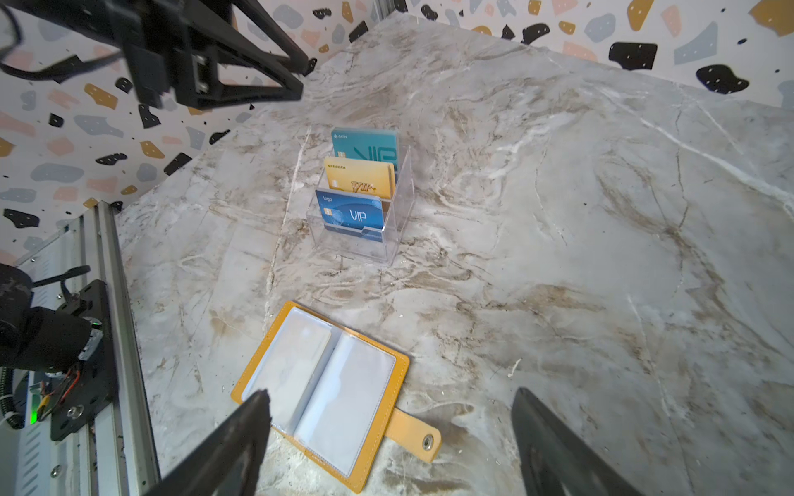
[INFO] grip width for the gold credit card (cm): 3.4
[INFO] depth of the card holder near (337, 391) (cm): 25.6
